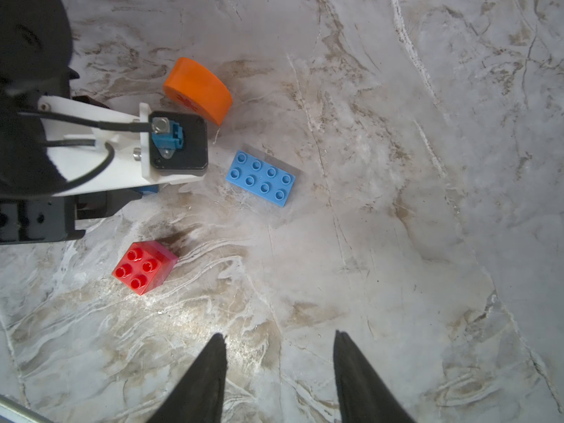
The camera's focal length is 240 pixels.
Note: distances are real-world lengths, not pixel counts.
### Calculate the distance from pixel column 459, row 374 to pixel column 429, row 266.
approximately 4.3 in

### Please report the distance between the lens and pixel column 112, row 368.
approximately 9.3 in

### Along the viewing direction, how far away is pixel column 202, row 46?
approximately 10.3 in

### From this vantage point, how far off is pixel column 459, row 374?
approximately 10.0 in

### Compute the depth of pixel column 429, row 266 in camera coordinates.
approximately 10.2 in

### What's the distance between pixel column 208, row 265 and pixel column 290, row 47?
approximately 9.6 in

